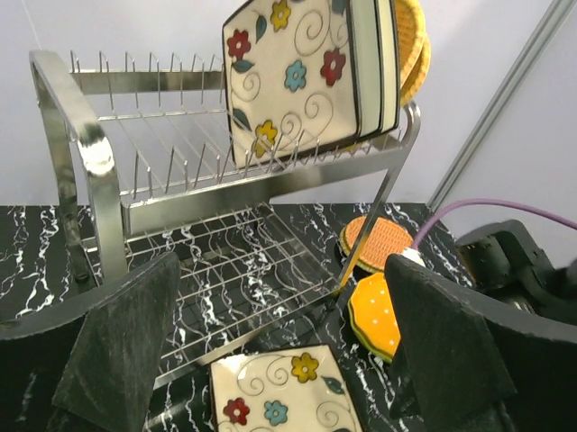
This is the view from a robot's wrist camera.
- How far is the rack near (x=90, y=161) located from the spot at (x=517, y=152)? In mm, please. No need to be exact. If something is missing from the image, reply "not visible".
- 931 millimetres
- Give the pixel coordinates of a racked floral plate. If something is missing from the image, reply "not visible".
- (x=288, y=76)
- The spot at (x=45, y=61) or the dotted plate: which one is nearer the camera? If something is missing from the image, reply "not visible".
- the spot at (x=45, y=61)
